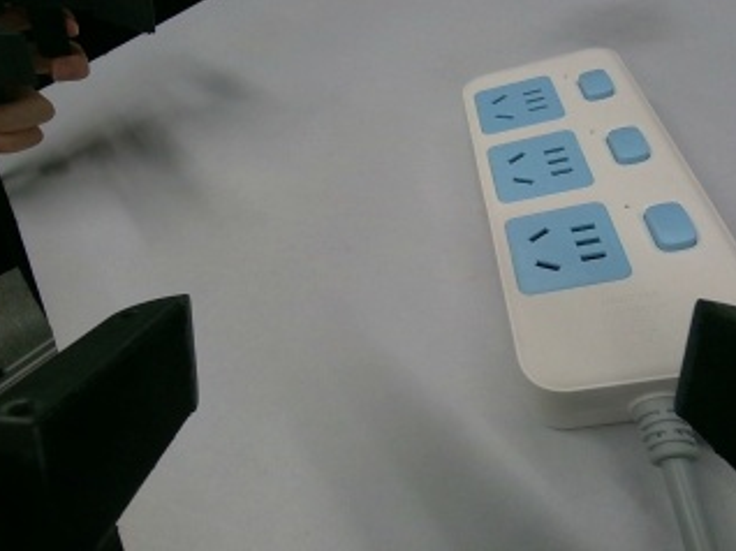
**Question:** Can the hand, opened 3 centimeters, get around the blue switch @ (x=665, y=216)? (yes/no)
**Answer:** yes

